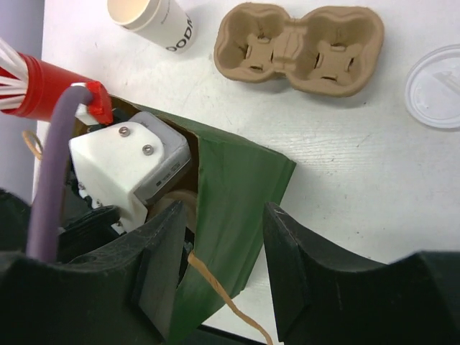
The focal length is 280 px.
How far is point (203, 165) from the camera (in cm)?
16.0
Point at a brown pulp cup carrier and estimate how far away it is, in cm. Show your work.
Pixel: (326, 50)
Edges: (215, 47), (379, 52)
Span in pixels = √((379 - 215)² + (52 - 47)²) = 164 px
Physical span ≈ 21.2 cm
Distance from the camera = focal length · physical span / span in pixels = 280 · 21.2 / 164 = 36.2 cm
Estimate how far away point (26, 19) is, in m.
0.712
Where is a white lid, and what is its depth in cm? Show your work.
Pixel: (433, 79)
Edges: (432, 52), (432, 126)
Span in pixels = 126 - 52 = 74 px
Physical span ≈ 8.8 cm
Distance from the camera = focal length · physical span / span in pixels = 280 · 8.8 / 74 = 33.3 cm
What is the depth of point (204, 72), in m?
0.477
